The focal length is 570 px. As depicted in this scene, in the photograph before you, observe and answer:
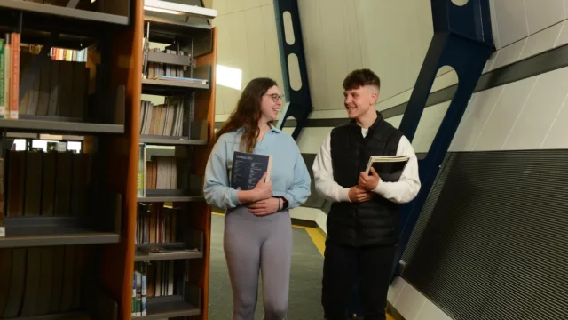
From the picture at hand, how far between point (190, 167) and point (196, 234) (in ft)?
1.44

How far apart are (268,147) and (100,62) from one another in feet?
2.94

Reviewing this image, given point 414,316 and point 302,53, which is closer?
point 414,316

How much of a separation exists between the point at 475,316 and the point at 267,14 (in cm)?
837

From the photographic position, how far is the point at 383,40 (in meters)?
6.67

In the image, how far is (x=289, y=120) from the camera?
1052 centimetres

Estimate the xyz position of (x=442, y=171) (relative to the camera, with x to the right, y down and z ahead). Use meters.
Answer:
(1.16, 0.08, 4.18)

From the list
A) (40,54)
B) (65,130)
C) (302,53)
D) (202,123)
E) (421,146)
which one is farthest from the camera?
(302,53)

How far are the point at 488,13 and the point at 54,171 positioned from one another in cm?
310

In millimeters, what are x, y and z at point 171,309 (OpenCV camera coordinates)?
(-677, 901, 3439)

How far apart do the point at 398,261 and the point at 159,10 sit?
2433mm

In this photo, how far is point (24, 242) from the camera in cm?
214

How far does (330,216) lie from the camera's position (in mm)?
3074

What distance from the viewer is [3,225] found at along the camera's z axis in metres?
2.15

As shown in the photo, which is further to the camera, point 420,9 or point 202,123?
point 420,9

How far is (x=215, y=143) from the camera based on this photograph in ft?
9.70

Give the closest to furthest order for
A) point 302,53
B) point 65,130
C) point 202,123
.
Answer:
point 65,130
point 202,123
point 302,53

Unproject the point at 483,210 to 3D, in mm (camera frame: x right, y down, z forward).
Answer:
(1160, 292, 3322)

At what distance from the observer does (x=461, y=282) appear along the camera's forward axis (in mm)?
3203

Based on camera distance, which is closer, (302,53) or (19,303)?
(19,303)

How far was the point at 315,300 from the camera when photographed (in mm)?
4730

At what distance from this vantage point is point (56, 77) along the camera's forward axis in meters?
2.61

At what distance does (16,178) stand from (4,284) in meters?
0.53
